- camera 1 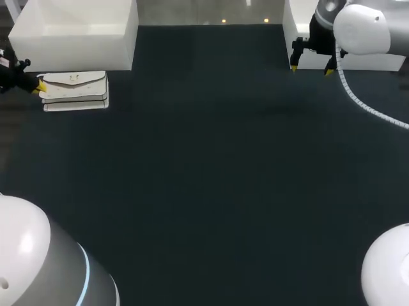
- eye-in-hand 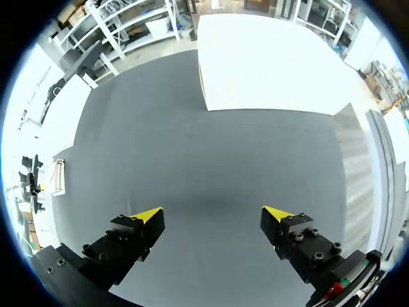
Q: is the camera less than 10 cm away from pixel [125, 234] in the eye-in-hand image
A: yes
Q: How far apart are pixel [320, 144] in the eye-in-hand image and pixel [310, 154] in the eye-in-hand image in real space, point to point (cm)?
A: 4.8 cm
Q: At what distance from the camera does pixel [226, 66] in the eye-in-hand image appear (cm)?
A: 17.7 cm
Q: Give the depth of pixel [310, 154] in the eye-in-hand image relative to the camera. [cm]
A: 24.7 cm
